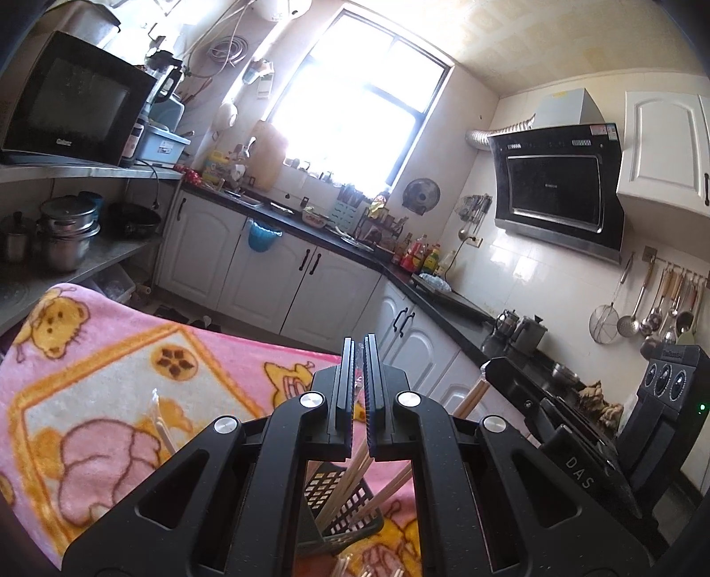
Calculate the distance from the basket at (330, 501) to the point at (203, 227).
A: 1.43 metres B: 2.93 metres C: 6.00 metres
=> A
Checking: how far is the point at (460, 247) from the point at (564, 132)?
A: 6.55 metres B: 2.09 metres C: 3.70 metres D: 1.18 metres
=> D
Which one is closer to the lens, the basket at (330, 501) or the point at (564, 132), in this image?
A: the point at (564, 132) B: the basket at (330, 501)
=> B
